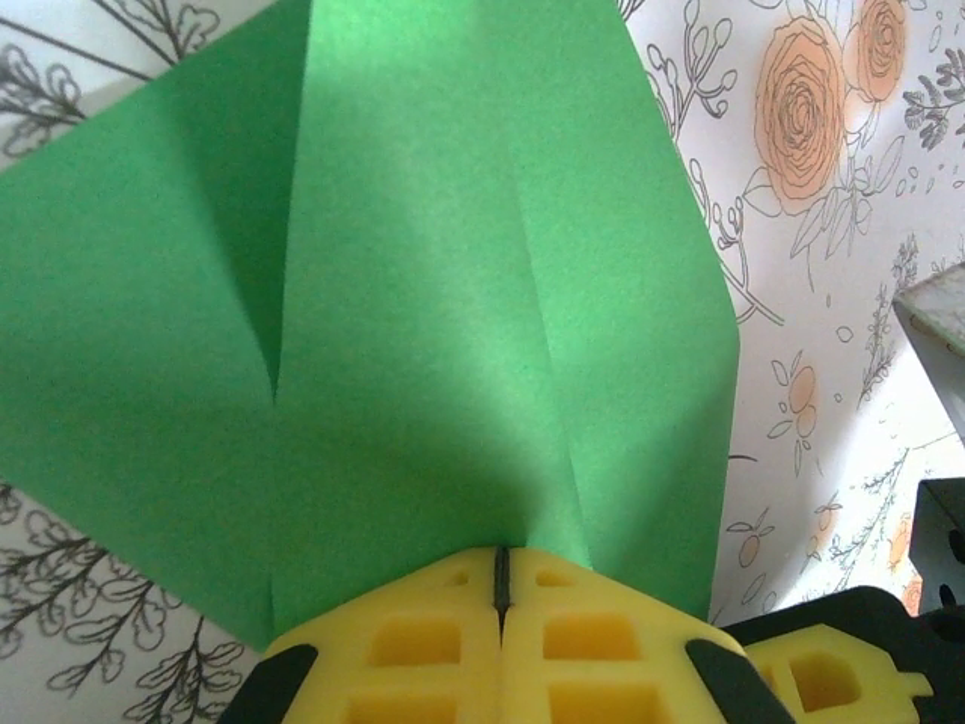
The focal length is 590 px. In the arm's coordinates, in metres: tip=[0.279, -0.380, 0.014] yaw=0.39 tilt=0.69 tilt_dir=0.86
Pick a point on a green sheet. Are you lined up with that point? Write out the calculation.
Green sheet: pixel (364, 302)
Where the gripper would land if lowered straight down: (498, 577)
Error right in the picture ≈ -0.023 m
Error up in the picture ≈ 0.045 m
Picture right, in the arm's axes = (cos(yaw), sin(yaw)) = (cos(0.39), sin(0.39)) = (0.925, 0.380)
Picture up, in the arm's axes = (-sin(yaw), cos(yaw)) = (-0.380, 0.925)
Move = error right · picture right + error up · picture up = -0.023 · (0.925, 0.380) + 0.045 · (-0.380, 0.925) = (-0.038, 0.033) m
Target = tip + move = (0.279, -0.380) + (-0.038, 0.033) = (0.241, -0.347) m
Distance to move = √((-0.038)² + 0.033²) = 0.050 m
Lined up (within 0.02 m)? 0.050 ≥ 0.02, so no
